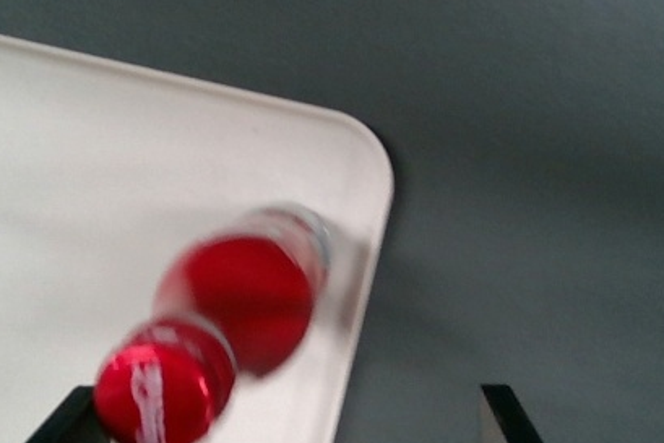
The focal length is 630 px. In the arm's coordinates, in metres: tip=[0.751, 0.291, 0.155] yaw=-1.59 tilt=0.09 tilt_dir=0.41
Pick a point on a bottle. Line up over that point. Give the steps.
Bottle: at (239, 302)
Spot straight below the gripper: (300, 345)
Offset right in the image ≈ -0.016 m
Offset up in the image ≈ 0.018 m
Image right, in the arm's axes = (cos(yaw), sin(yaw)) = (cos(-1.59), sin(-1.59)) = (-0.019, -1.000)
Image up, in the arm's axes = (-sin(yaw), cos(yaw)) = (1.000, -0.019)
Move = offset right × image right + offset up × image up = -0.016 × (-0.019, -1.000) + 0.018 × (1.000, -0.019) = (0.018, 0.016) m
New position = tip + move = (0.751, 0.291) + (0.018, 0.016) = (0.769, 0.307) m
Distance to move = √(0.018² + 0.016²) = 0.024 m
Lined up before moving (within 0.02 m)? 0.024 ≥ 0.02, so no
